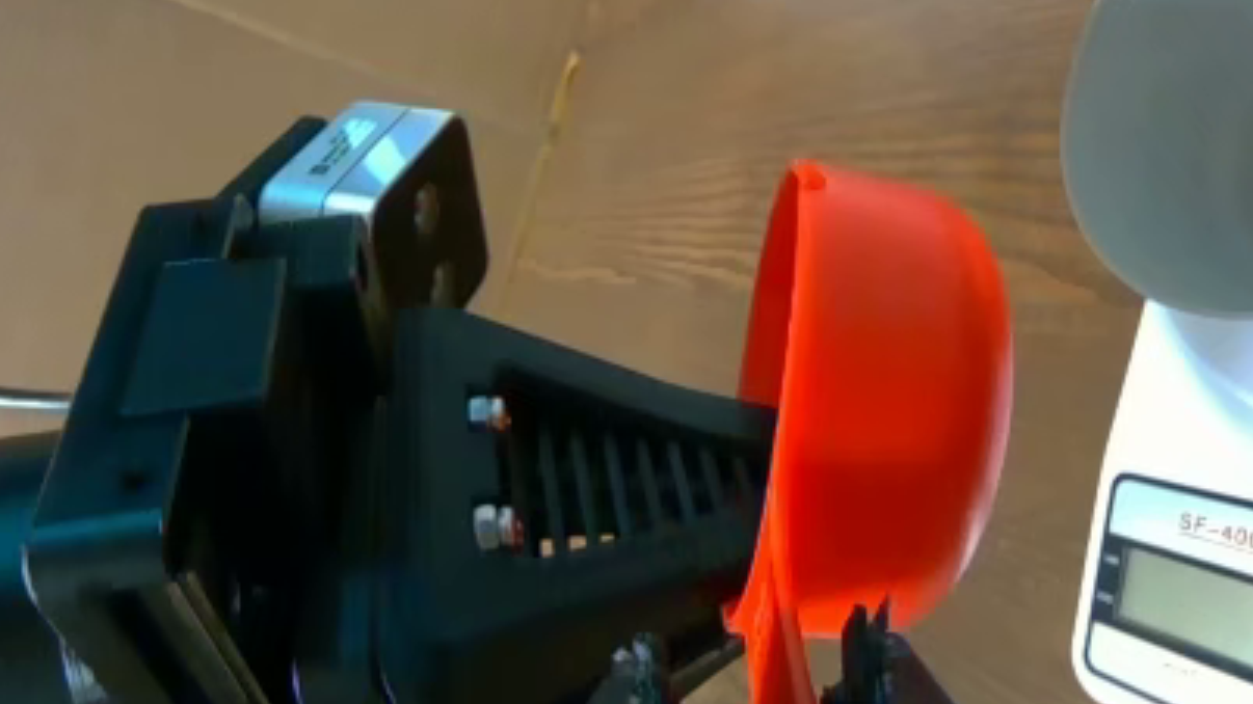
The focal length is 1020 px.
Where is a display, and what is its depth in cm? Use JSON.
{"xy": [1223, 615], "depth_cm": 24.2}
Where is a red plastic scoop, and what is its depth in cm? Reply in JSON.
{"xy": [877, 356], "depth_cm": 12.0}
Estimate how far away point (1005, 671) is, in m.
0.319
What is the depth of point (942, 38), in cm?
43.7
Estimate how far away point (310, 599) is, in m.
0.113
